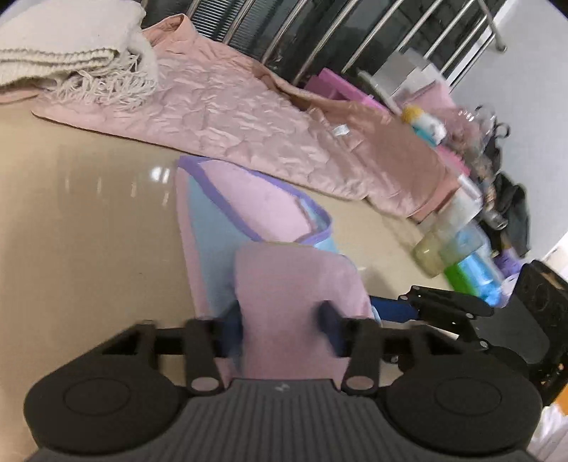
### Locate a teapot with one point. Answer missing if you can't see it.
missing

